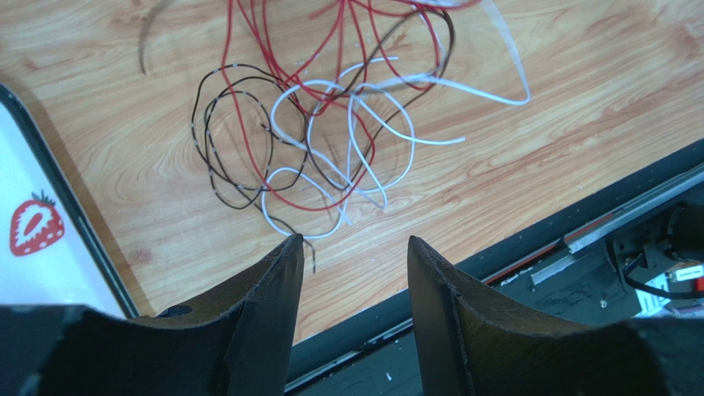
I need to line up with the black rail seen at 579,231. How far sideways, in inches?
right: 9.4 in

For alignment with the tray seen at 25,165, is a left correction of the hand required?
yep

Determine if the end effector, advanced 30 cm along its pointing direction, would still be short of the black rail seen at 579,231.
nope

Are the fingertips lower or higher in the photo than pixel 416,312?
higher

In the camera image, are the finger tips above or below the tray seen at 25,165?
below

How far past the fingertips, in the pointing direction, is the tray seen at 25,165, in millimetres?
roughly 80 mm

